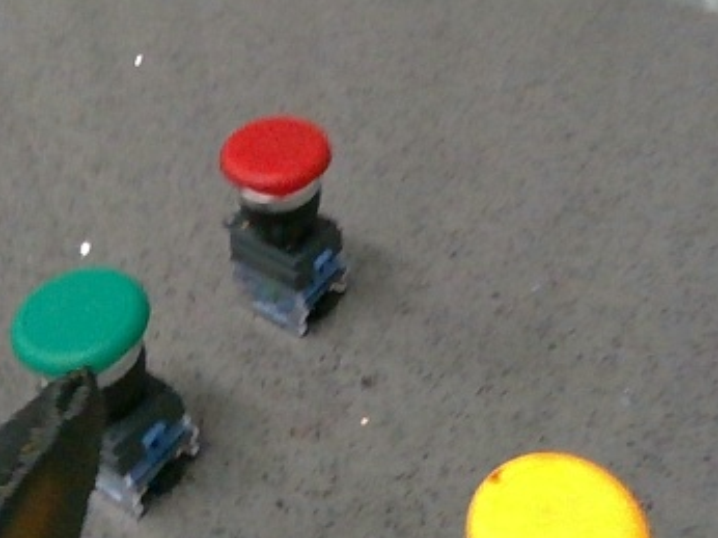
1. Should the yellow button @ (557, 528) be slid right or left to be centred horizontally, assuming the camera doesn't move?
Left.
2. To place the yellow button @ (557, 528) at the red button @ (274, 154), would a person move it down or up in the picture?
Up.
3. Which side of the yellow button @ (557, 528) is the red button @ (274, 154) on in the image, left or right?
Left.
